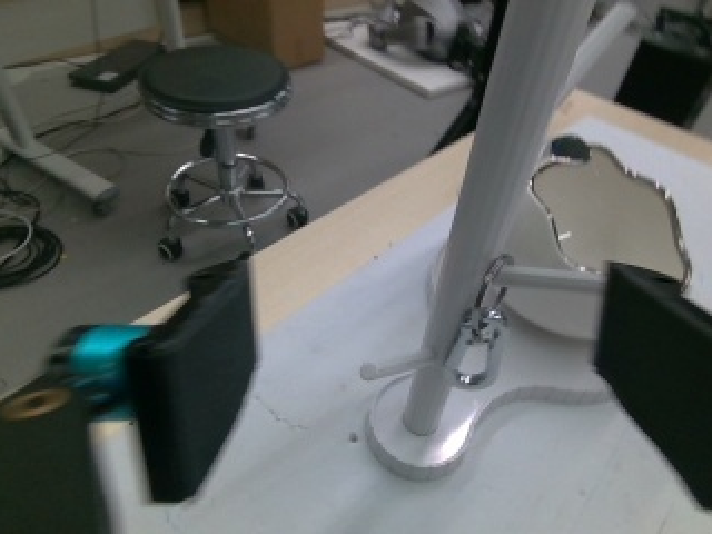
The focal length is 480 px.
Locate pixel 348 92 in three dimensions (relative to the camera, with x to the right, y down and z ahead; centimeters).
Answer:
(-3.0, -74.1, 204.9)

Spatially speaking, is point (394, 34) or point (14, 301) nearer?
point (14, 301)

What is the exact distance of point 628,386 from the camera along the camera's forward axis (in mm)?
90

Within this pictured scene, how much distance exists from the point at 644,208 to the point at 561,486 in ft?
0.633

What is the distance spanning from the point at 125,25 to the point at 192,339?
1.838 meters

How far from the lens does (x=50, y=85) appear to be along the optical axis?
1933mm

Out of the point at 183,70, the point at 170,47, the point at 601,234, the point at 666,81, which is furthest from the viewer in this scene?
the point at 666,81

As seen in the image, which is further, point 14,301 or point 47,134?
point 47,134

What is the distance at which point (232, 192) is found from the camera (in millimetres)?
1273

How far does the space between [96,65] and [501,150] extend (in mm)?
2258

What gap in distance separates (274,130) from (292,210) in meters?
0.538

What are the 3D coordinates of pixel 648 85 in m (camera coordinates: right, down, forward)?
(1.190, -0.737, 1.894)

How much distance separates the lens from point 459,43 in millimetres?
2196

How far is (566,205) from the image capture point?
1.119ft

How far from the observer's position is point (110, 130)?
1733 millimetres

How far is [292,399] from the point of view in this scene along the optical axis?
28.9cm

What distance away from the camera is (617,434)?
283mm

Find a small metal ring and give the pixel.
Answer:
[477,334]
